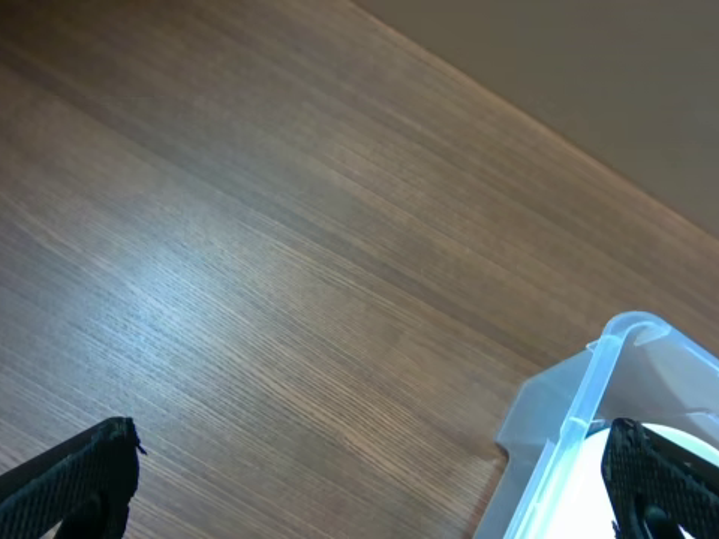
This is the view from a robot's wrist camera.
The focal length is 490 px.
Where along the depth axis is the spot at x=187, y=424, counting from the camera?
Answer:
34.4 centimetres.
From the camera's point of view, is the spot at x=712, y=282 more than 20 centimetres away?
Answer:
yes
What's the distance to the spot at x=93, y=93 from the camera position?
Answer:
About 42.2 centimetres.
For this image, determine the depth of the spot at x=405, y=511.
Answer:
Estimated at 34.8 centimetres.
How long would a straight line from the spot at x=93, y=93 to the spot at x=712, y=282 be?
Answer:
Estimated: 60.5 centimetres.
